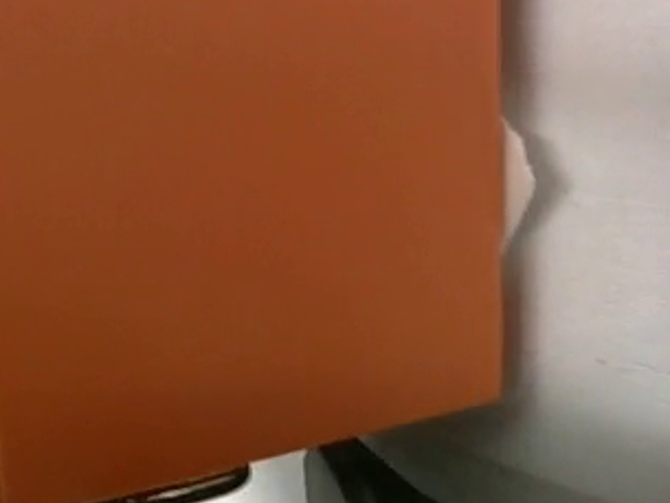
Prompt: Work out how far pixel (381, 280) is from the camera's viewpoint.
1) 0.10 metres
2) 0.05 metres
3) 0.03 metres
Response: 1

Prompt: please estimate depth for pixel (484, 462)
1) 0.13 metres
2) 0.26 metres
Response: 1

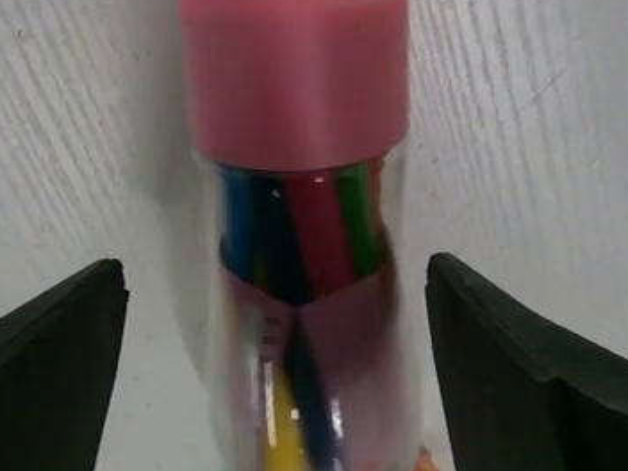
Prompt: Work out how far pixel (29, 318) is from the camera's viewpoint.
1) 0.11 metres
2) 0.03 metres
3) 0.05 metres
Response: 1

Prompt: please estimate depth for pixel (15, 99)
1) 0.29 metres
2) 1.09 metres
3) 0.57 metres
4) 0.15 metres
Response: 4

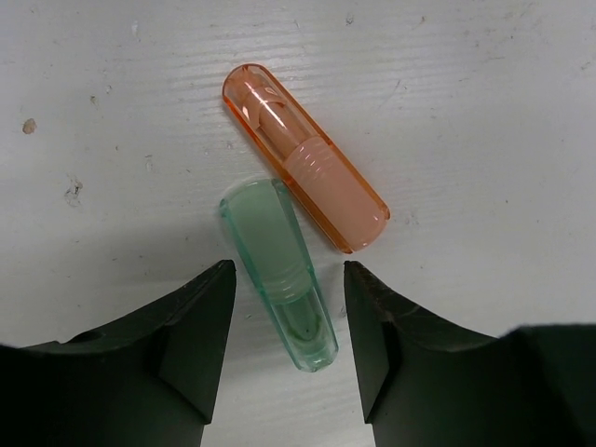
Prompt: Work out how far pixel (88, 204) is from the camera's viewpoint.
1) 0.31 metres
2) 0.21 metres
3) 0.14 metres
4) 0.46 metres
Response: 3

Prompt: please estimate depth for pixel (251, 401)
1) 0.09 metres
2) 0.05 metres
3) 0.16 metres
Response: 3

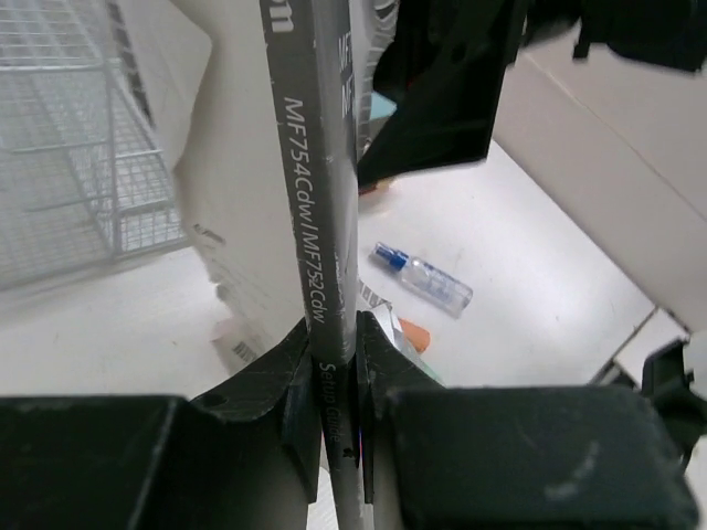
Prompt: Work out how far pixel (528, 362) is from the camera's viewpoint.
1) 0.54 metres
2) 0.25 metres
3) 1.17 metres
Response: 1

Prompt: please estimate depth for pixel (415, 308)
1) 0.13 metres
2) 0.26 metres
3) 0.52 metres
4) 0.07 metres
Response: 3

